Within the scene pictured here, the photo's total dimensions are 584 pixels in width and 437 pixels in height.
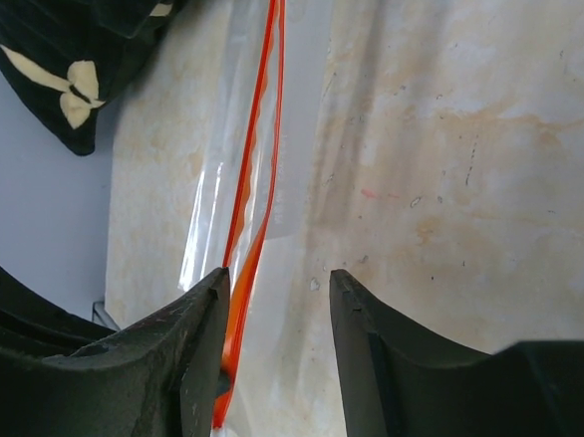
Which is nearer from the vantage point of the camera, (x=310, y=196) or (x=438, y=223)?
(x=438, y=223)

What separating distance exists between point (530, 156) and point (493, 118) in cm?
2.2

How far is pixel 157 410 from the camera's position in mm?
67

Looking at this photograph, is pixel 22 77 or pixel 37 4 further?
pixel 22 77

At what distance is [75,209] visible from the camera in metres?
0.658

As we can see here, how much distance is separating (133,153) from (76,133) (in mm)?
112

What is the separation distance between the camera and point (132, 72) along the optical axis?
48.8cm

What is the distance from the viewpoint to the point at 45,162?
625 mm

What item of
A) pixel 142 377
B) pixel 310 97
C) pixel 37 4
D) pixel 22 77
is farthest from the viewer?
pixel 22 77

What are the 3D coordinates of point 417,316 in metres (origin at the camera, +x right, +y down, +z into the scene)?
(0.059, 0.046, 0.182)

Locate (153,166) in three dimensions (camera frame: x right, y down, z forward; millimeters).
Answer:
(-169, -63, 477)

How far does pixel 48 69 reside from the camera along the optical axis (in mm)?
469

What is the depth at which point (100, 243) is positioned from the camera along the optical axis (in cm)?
68.6

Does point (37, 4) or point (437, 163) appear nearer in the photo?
point (437, 163)

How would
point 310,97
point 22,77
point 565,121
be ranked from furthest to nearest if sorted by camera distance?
point 22,77 > point 310,97 > point 565,121

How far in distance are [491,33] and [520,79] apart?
0.025 m

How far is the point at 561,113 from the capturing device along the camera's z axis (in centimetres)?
14.1

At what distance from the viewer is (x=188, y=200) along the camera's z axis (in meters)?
0.391

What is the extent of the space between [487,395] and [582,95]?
137 mm

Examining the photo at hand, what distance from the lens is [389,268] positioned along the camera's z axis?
0.196 metres

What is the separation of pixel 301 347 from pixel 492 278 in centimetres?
13.1

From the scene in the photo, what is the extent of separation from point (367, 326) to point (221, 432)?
0.938 feet

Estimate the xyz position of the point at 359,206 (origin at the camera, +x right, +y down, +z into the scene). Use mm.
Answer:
(37, -6, 214)
